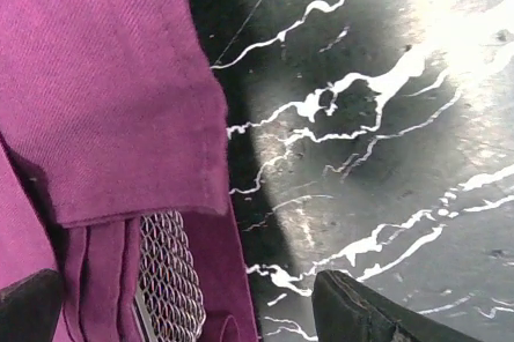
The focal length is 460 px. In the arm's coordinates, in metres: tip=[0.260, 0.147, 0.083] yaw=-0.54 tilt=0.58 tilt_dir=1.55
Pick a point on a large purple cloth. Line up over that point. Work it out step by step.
Large purple cloth: at (53, 60)
Spot straight below the gripper: (232, 213)
Offset right in the image ≈ -0.023 m
Offset up in the image ≈ 0.068 m
Image right, in the arm's axes = (cos(yaw), sin(yaw)) = (cos(-0.54), sin(-0.54)) = (0.858, -0.514)
Image up, in the arm's axes = (-sin(yaw), cos(yaw)) = (0.514, 0.858)
Move = offset right × image right + offset up × image up = -0.023 × (0.858, -0.514) + 0.068 × (0.514, 0.858) = (0.015, 0.070) m
New position = tip + move = (0.260, 0.147) + (0.015, 0.070) = (0.275, 0.217) m
Length of the move = √(0.015² + 0.070²) = 0.072 m
Lined up before the move (within 0.02 m)? 0.072 ≥ 0.02, so no
